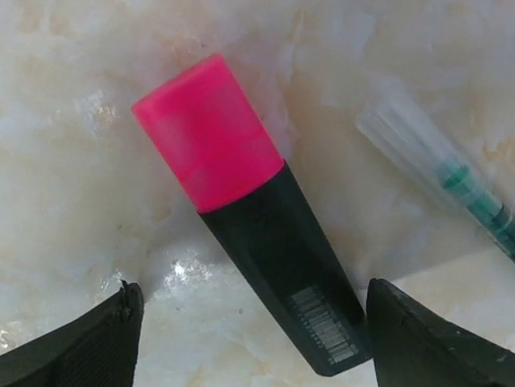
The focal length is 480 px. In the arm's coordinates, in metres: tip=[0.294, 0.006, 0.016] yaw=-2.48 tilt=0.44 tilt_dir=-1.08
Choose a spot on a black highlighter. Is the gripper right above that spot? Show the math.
Black highlighter: at (285, 265)
Where the gripper would land: (257, 289)
Offset right in the image ≈ 0.007 m
Offset up in the image ≈ 0.015 m
Image right, in the arm's axes = (cos(yaw), sin(yaw)) = (cos(-2.48), sin(-2.48)) = (-0.789, -0.614)
Image up, in the arm's axes = (-sin(yaw), cos(yaw)) = (0.614, -0.789)
Move = offset right × image right + offset up × image up = 0.007 × (-0.789, -0.614) + 0.015 × (0.614, -0.789) = (0.004, -0.016) m
Goal = tip + move = (0.294, 0.006) + (0.004, -0.016) = (0.298, -0.010) m
Length of the move = √(0.004² + (-0.016)²) = 0.016 m
Lined up (within 0.02 m)? 0.016 < 0.02, so yes
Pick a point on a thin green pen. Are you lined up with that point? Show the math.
Thin green pen: at (498, 223)
Where the gripper would land: (257, 289)
Offset right in the image ≈ 0.070 m
Offset up in the image ≈ 0.024 m
Image right, in the arm's axes = (cos(yaw), sin(yaw)) = (cos(-2.48), sin(-2.48)) = (-0.789, -0.614)
Image up, in the arm's axes = (-sin(yaw), cos(yaw)) = (0.614, -0.789)
Move = offset right × image right + offset up × image up = 0.070 × (-0.789, -0.614) + 0.024 × (0.614, -0.789) = (-0.040, -0.062) m
Goal = tip + move = (0.294, 0.006) + (-0.040, -0.062) = (0.254, -0.056) m
Length of the move = √((-0.040)² + (-0.062)²) = 0.074 m
Lined up (within 0.02 m)? 0.074 ≥ 0.02, so no
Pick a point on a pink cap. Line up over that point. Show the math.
Pink cap: at (206, 129)
Where the gripper would land: (257, 289)
Offset right in the image ≈ -0.014 m
Offset up in the image ≈ 0.054 m
Image right, in the arm's axes = (cos(yaw), sin(yaw)) = (cos(-2.48), sin(-2.48)) = (-0.789, -0.614)
Image up, in the arm's axes = (-sin(yaw), cos(yaw)) = (0.614, -0.789)
Move = offset right × image right + offset up × image up = -0.014 × (-0.789, -0.614) + 0.054 × (0.614, -0.789) = (0.044, -0.034) m
Goal = tip + move = (0.294, 0.006) + (0.044, -0.034) = (0.338, -0.028) m
Length of the move = √(0.044² + (-0.034)²) = 0.056 m
Lined up already (within 0.02 m)? 0.056 ≥ 0.02, so no
